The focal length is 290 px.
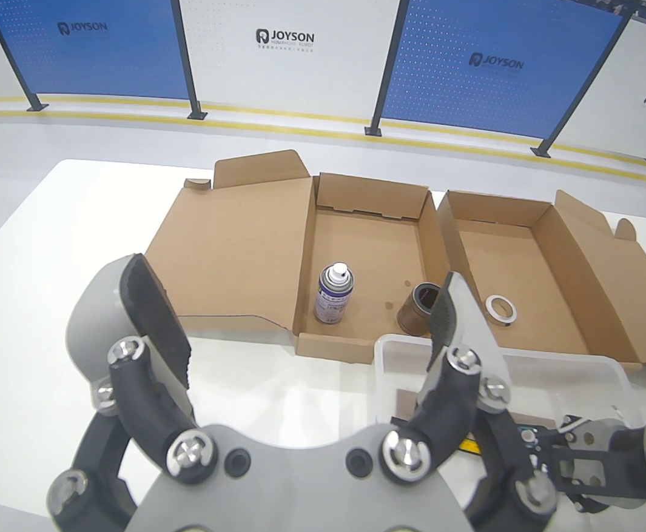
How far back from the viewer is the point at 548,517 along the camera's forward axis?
6.3 centimetres

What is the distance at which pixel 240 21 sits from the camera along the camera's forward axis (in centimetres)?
182.0

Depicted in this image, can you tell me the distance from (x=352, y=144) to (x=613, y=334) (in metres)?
2.121

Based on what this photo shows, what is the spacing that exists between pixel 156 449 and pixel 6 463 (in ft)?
1.384

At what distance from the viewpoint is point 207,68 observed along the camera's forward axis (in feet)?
6.734

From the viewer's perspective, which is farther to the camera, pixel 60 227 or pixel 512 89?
pixel 512 89

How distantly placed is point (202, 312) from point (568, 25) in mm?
2808

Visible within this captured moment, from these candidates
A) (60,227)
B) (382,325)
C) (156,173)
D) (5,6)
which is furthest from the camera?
(5,6)

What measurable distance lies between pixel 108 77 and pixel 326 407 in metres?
2.956

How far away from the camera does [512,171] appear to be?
2.263 meters

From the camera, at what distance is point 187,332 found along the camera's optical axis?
397mm

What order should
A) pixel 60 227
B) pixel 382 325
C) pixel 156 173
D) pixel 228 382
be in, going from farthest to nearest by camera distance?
pixel 156 173 → pixel 60 227 → pixel 382 325 → pixel 228 382

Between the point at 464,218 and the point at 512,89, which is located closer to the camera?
the point at 464,218

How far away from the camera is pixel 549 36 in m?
1.858

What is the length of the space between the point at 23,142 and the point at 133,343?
3.023m

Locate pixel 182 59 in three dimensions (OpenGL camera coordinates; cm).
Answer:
(-104.1, 155.1, -198.4)

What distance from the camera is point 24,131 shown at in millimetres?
1958

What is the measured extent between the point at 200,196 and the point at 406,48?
213.8 cm

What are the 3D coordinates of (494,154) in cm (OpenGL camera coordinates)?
(138.7, 90.7, -238.1)

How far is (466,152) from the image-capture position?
2.352m

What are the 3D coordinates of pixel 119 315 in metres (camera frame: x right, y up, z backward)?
(-0.059, -0.014, -0.079)

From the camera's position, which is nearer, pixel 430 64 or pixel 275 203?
pixel 275 203

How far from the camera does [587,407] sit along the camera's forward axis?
0.407 meters
